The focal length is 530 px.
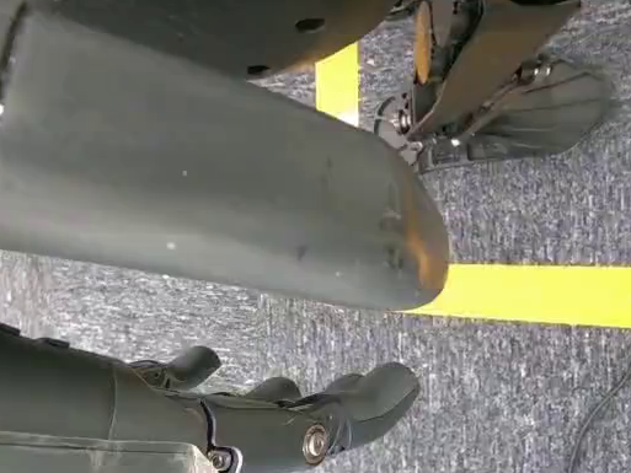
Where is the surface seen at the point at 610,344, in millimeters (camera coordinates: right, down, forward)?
(292, 108, 545)

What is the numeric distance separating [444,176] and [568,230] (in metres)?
0.143

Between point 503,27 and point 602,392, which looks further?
point 602,392

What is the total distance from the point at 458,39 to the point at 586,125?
294mm

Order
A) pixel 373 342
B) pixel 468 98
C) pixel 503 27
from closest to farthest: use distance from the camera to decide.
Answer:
pixel 503 27, pixel 468 98, pixel 373 342

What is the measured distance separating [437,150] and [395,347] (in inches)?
9.37

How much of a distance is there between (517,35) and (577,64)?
0.305 meters

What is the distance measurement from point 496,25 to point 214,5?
20.7cm

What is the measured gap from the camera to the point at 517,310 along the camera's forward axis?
0.588 meters

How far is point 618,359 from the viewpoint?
0.542 m

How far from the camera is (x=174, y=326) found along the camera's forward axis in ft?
2.684

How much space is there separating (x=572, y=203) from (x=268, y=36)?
19.65 inches

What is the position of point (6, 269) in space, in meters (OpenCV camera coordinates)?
(-0.625, 0.067, 1.028)

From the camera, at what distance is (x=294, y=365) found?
71.8cm

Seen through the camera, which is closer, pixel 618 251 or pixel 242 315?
pixel 618 251

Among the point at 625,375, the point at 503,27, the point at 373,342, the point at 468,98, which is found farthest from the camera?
the point at 373,342

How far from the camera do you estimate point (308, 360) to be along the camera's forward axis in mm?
709

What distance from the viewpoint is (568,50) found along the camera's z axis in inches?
22.24

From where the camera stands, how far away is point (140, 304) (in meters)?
0.853

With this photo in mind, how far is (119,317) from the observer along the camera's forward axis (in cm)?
87.6

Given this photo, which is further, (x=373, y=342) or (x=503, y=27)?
(x=373, y=342)

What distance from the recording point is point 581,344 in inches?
21.95

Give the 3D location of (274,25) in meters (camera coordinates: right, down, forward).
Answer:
(-0.011, -0.056, 0.142)
